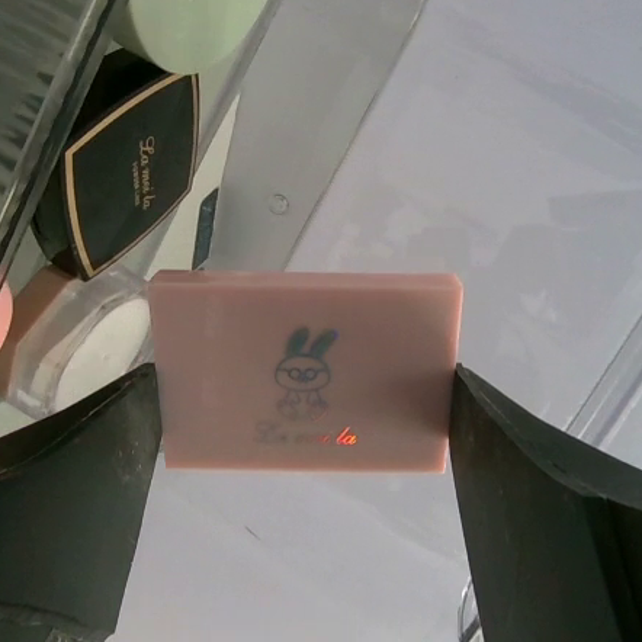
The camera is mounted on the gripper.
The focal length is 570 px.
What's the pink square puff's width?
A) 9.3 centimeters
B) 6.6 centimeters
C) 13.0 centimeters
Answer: B) 6.6 centimeters
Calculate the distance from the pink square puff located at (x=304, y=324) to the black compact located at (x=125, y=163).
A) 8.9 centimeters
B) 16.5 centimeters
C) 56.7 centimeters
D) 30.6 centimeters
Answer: A) 8.9 centimeters
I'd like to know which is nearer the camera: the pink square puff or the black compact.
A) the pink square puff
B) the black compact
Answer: A) the pink square puff
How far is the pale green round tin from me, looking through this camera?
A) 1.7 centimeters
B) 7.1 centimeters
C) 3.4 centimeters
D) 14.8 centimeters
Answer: D) 14.8 centimeters
